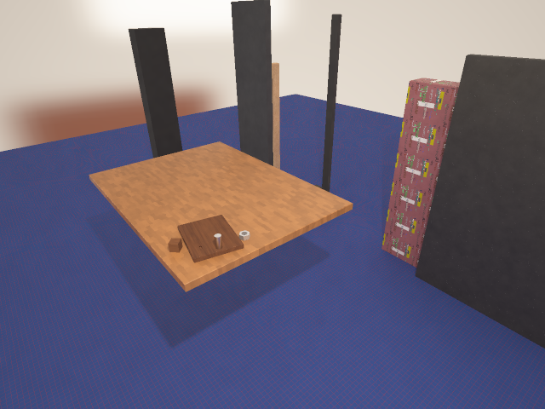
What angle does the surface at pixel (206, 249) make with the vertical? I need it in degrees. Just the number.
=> 90
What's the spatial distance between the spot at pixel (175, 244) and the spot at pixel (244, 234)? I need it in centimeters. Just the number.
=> 22.5
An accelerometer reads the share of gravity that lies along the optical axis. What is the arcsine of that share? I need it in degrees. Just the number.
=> 29
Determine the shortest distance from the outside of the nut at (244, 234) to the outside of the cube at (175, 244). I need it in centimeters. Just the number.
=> 18.3
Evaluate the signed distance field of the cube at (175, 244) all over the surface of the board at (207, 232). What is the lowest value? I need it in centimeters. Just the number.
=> 1.0
